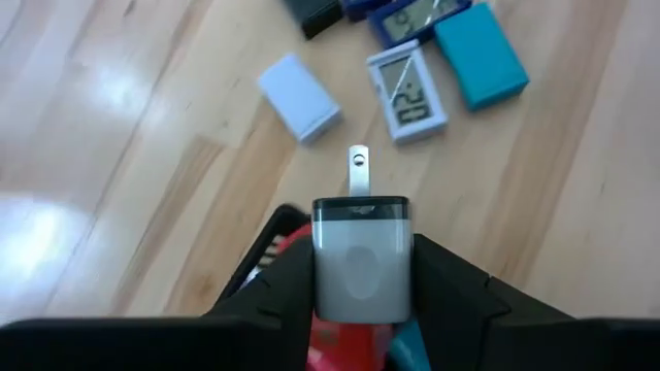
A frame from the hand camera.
(1) How far should the jaws open to grab the white block located at x=299, y=97, in inches?
Solution: The white block located at x=299, y=97 measures 1.4 in across.
(2) Who is nearer to the camera, the teal block located at x=482, y=55 or the white plug adapter?
Solution: Of the teal block located at x=482, y=55 and the white plug adapter, the one in front from the camera's view is the white plug adapter.
